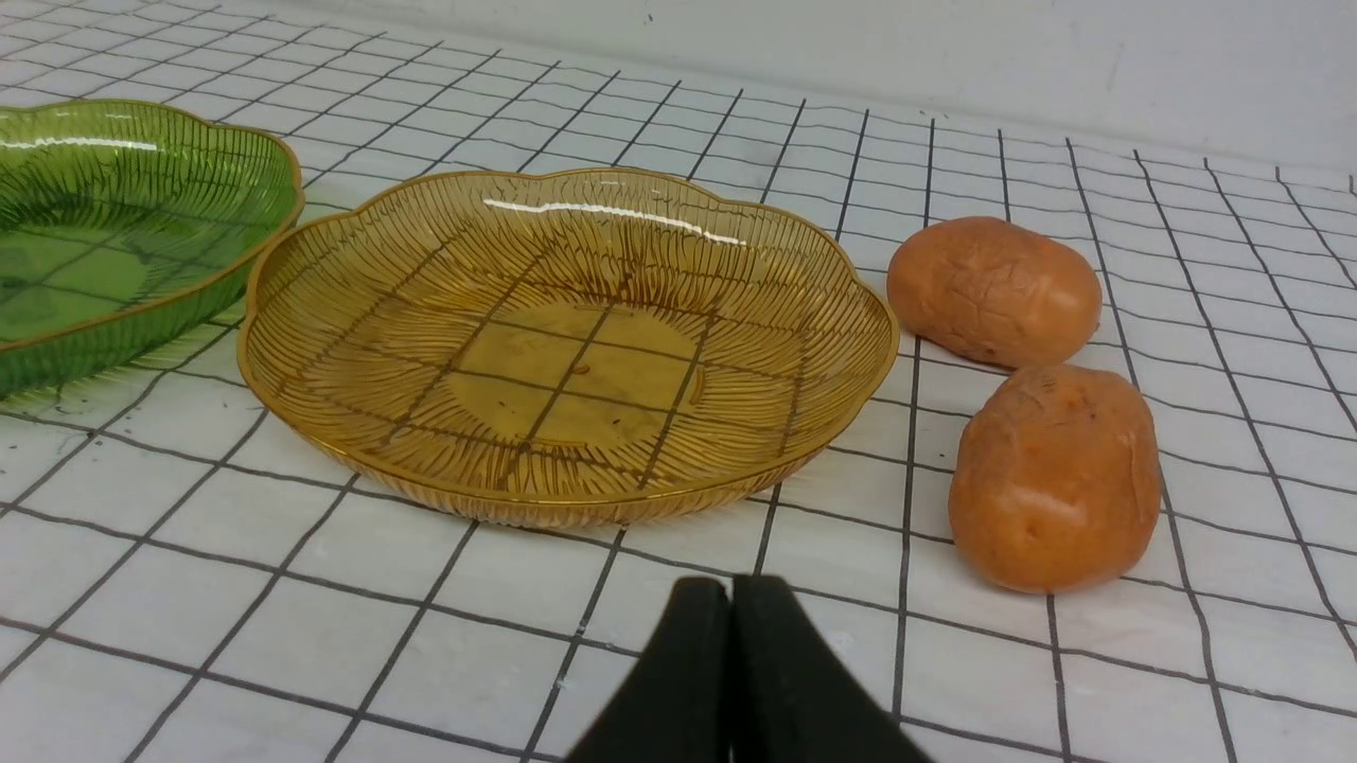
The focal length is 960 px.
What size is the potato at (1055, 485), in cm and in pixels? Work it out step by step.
Real size ≈ 7.5 cm
Edge pixels: (1055, 366), (1055, 591)
Size in the image = 591 − 366 = 225 px
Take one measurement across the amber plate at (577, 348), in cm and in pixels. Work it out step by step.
Real size ≈ 23.7 cm
Edge pixels: (238, 356), (898, 340)
Size in the image = √((898 − 238)² + (356 − 340)²) = 660 px
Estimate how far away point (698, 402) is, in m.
0.389
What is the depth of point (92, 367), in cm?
36.2
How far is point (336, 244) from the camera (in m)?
0.413
